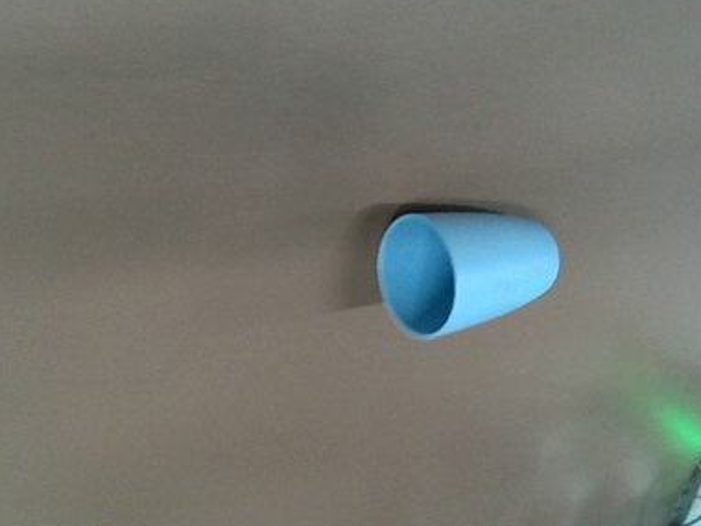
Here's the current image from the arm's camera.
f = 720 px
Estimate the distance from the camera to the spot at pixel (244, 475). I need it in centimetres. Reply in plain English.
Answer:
Depth: 53 cm.
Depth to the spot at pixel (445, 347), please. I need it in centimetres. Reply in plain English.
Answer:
About 56 cm from the camera.
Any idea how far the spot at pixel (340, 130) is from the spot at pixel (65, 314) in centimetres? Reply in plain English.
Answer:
It comes to 19 cm.
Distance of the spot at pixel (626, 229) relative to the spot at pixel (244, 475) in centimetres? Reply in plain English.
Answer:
Estimated: 37 cm.
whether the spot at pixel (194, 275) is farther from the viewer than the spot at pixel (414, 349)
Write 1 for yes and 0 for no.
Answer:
0
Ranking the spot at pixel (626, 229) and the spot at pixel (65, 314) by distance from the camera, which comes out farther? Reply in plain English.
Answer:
The spot at pixel (626, 229), by depth.
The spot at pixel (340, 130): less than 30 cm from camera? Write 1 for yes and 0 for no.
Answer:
0
